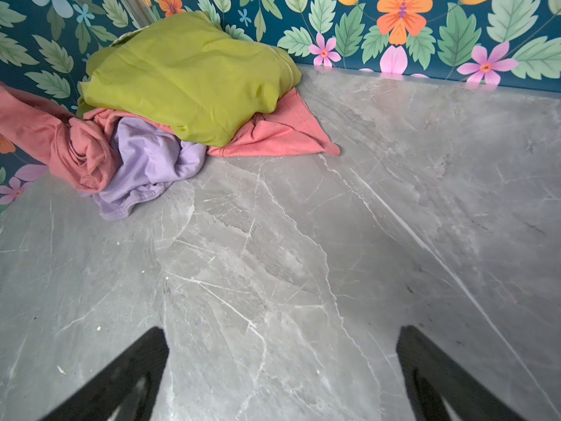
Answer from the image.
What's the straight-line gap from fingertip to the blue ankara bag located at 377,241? blue ankara bag not found
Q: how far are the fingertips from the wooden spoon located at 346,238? not in view
